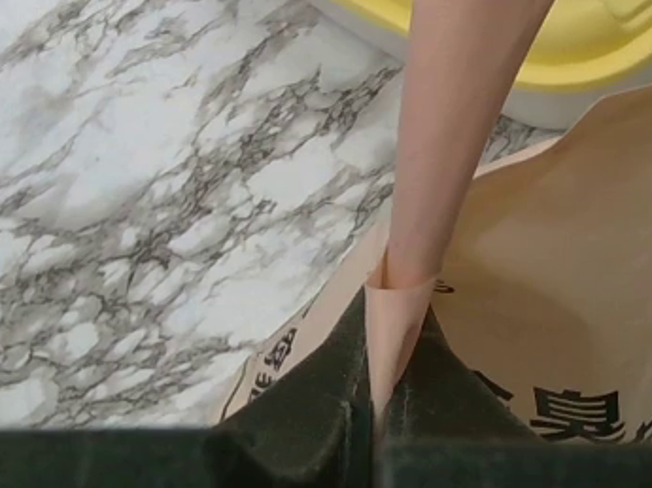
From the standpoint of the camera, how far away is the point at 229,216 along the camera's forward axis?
0.466m

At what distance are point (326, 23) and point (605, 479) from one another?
0.520m

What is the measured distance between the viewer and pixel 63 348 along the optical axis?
17.93 inches

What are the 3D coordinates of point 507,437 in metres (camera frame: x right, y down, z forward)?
(0.019, 0.020, 0.077)

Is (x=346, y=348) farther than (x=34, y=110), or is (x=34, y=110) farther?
(x=34, y=110)

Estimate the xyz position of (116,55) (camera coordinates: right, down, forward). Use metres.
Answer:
(-0.155, -0.141, 0.571)

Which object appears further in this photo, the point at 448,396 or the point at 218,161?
the point at 218,161

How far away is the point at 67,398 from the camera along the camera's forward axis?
43.8cm

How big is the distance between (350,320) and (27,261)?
41.8 centimetres

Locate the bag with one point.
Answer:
(611, 278)

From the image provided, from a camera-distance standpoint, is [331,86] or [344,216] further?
[331,86]

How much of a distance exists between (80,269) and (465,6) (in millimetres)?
439

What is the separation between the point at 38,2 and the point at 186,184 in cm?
25.8

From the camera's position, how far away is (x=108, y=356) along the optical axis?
0.443 m

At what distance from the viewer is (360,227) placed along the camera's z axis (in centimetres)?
43.3

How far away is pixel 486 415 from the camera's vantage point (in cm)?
8.3

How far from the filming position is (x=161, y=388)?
423 mm

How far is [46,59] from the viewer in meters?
0.592
